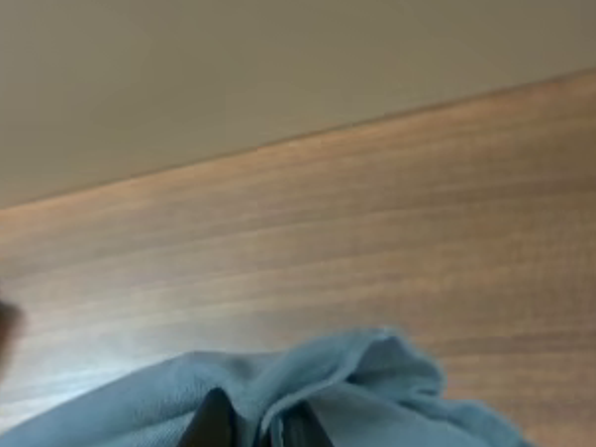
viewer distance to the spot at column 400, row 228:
0.56 m.
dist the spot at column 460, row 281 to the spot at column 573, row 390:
0.11 m.
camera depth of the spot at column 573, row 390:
0.46 m.
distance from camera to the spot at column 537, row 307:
0.49 m.
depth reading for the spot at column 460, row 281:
0.52 m.
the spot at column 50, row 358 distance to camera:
0.63 m.
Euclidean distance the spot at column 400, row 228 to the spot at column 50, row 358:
0.37 m.
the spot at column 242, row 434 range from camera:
0.08 m.
